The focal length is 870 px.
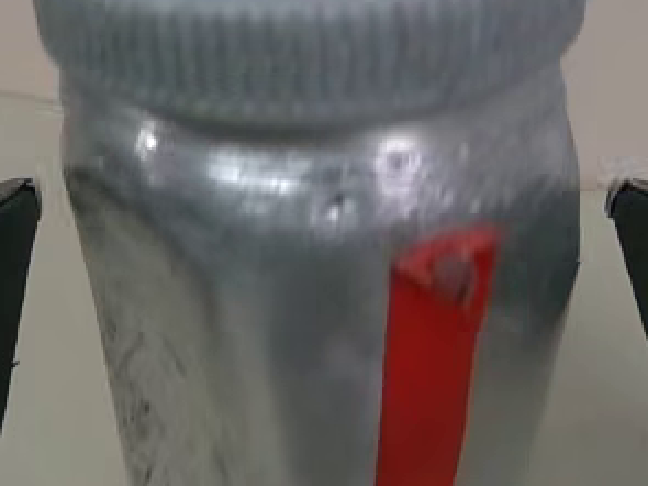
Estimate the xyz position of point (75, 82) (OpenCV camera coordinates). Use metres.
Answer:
(-0.021, -0.014, 0.072)

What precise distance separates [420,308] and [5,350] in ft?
0.125

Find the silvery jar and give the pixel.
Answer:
[293, 357]

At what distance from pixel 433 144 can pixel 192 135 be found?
0.061 feet

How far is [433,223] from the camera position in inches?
2.70

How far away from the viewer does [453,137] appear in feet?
0.226

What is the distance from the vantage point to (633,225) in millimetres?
95

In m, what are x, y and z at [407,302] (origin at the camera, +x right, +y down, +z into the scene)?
(0.006, 0.005, 0.070)

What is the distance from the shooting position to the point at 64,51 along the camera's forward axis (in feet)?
0.229

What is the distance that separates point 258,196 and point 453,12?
0.020 m

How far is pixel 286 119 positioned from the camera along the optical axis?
0.207 ft

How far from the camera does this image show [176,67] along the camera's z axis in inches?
2.46

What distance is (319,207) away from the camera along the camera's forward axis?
0.065 meters

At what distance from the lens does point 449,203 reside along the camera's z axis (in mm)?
69
